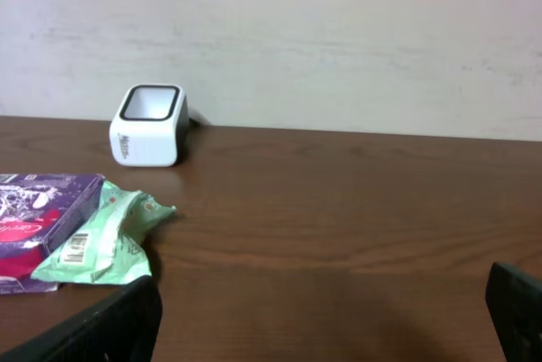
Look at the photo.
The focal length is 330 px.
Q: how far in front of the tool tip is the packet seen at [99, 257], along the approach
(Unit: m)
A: Around 0.144 m forward.
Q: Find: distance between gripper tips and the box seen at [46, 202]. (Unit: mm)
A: That's about 313 mm.
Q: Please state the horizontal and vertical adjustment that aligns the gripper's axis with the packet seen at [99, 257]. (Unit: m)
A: Move 0.179 m to the left and 0.099 m down.
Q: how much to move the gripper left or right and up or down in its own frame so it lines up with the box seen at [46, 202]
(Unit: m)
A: The in-plane displacement from the gripper axis to the box seen at [46, 202] amounts to 0.244 m to the left and 0.069 m down.
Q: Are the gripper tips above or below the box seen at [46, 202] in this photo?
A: The gripper tips appear below the box seen at [46, 202] in the photo.
